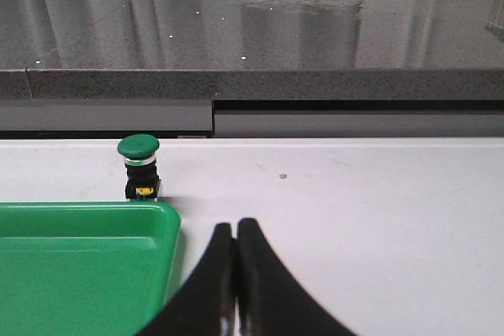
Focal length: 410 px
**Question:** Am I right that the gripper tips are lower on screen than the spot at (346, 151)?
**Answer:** Yes

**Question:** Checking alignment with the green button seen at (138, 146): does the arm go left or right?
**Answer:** Left

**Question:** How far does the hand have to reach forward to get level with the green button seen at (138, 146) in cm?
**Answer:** 25.8 centimetres

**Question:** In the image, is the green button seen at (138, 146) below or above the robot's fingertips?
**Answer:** Above

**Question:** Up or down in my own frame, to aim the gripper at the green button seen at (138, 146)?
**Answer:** Down

